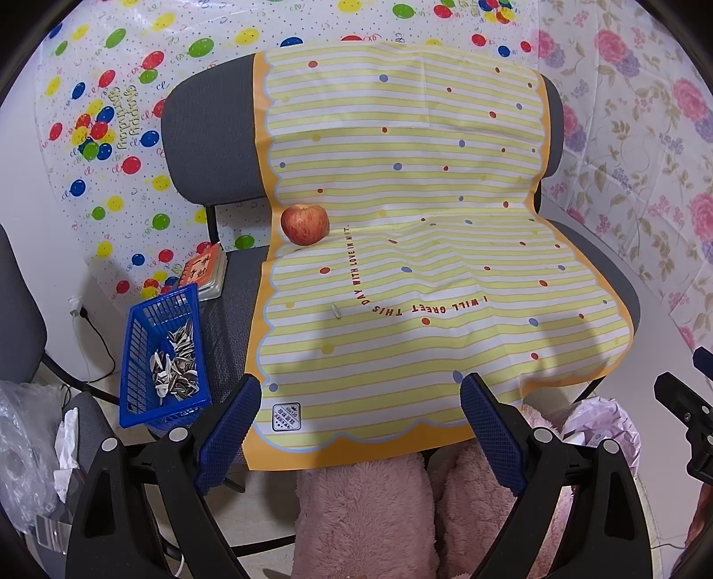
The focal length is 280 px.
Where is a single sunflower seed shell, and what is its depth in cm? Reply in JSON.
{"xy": [335, 310], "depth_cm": 33.3}
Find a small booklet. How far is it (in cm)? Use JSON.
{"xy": [202, 269], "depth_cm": 38.4}
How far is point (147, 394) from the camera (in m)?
0.23
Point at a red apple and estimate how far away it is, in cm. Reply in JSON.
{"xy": [304, 223], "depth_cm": 42.0}
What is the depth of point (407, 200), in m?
0.49
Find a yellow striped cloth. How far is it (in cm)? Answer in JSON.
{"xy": [423, 249], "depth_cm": 41.9}
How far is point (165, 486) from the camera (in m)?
0.04
